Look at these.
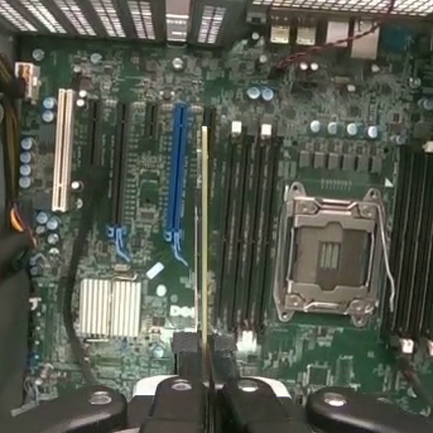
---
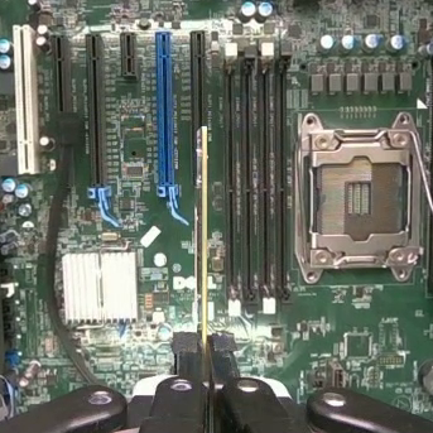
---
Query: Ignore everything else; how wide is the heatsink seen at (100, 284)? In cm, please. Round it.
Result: 4 cm
